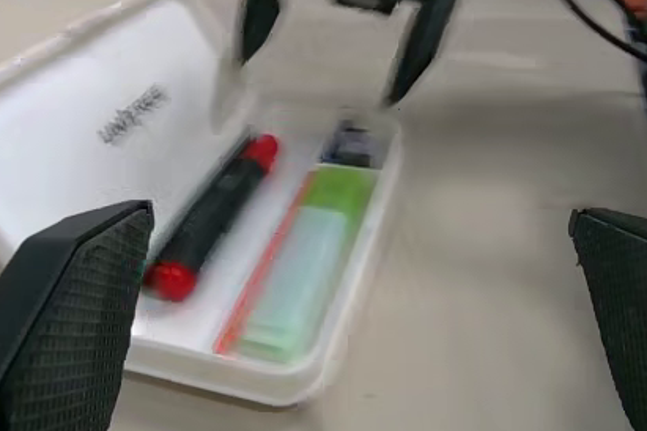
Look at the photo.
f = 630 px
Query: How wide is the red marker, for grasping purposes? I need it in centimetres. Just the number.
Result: 2.0
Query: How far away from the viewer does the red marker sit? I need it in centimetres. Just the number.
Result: 27.4
